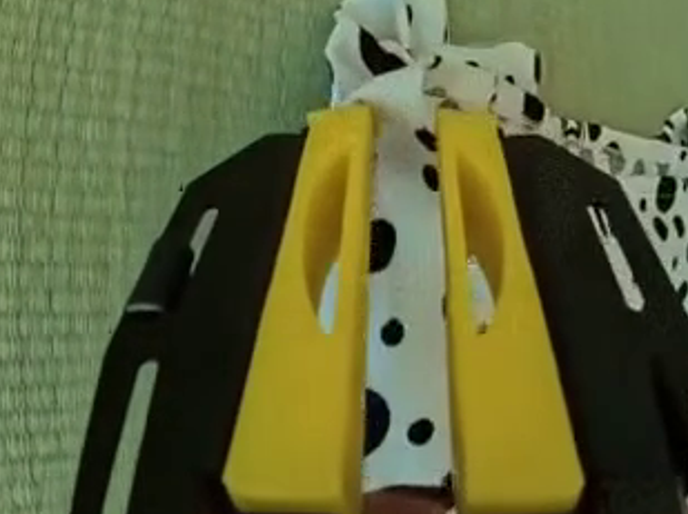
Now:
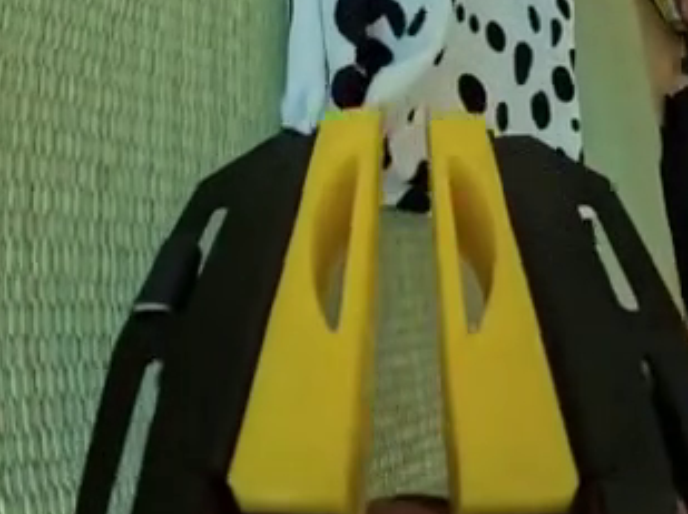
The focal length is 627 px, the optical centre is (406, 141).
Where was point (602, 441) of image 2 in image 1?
on the gripper
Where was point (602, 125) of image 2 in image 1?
hidden
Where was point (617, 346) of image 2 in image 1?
on the gripper
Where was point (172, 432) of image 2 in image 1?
on the gripper
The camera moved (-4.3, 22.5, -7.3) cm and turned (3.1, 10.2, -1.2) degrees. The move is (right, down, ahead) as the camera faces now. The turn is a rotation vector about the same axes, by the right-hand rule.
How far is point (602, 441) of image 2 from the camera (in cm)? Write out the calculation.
Match in image 1: it moves with the camera, so can't triangulate
Depth by eye ≈ 6.6 cm
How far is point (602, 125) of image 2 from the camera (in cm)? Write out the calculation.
Match in image 1: hidden, so can't triangulate
Depth by eye ≈ 50.8 cm
